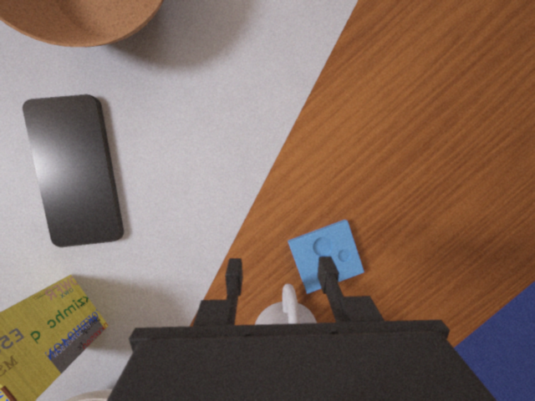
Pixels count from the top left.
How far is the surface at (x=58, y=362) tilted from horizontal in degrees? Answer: Approximately 90 deg
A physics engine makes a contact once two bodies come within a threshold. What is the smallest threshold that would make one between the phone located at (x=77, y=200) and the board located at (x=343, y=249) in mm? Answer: Approximately 185 mm
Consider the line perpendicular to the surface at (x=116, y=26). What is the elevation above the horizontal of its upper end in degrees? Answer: Approximately 90 deg
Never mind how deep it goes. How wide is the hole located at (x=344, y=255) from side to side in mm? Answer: Approximately 15 mm
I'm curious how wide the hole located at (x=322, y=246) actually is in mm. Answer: Approximately 23 mm
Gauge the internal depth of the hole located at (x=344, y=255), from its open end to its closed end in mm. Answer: Approximately 3 mm
